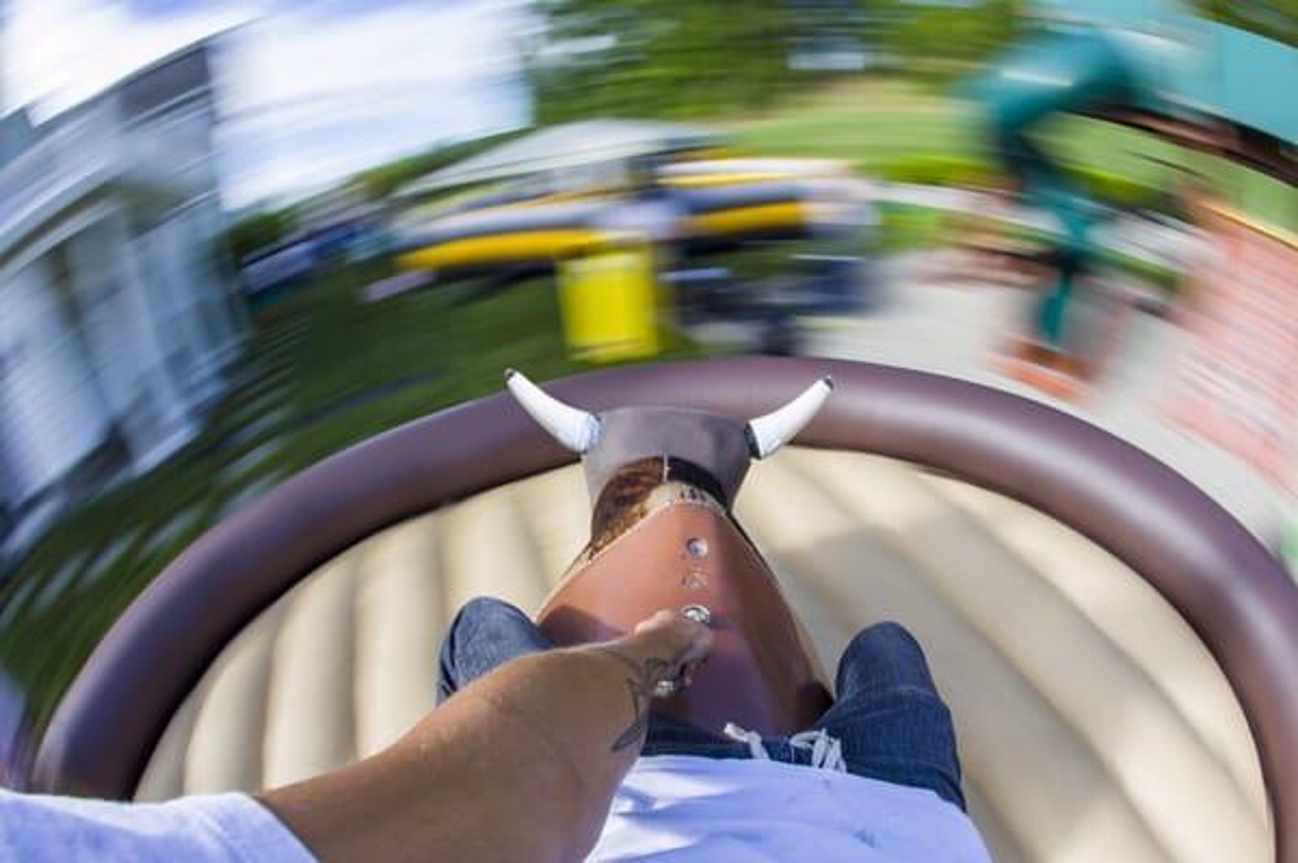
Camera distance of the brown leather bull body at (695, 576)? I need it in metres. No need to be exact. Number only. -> 3.64
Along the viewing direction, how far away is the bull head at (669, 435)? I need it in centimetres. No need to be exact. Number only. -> 388
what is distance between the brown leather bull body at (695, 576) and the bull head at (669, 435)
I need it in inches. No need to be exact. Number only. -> 14
